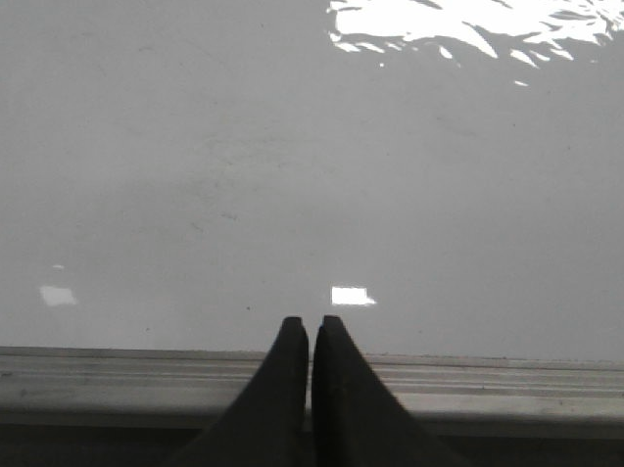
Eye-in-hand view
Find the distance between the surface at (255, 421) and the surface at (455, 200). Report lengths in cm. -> 12.7 cm
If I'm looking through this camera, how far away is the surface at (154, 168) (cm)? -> 17.7 cm
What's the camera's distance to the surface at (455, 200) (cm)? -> 17.7 cm
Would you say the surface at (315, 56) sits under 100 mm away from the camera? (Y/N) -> N
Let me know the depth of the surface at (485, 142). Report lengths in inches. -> 7.0 in
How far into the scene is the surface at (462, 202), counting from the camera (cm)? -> 17.6 cm
